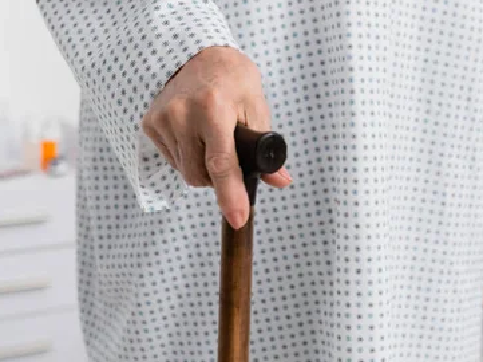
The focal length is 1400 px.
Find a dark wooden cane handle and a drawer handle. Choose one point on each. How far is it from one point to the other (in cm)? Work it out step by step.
Dark wooden cane handle: pixel (258, 156), depth ≈ 100.1 cm
Drawer handle: pixel (8, 288), depth ≈ 257.3 cm
Gap across the image ≈ 59.3 cm
Depth gap = 257.3 - 100.1 = 157.2 cm
Distance = √(gap across the image² + depth gap²) = √(59.3² + 157.2²) = 168.0 cm
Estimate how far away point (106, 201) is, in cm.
143.8
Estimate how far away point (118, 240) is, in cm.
143.6
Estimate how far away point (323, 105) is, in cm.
139.2
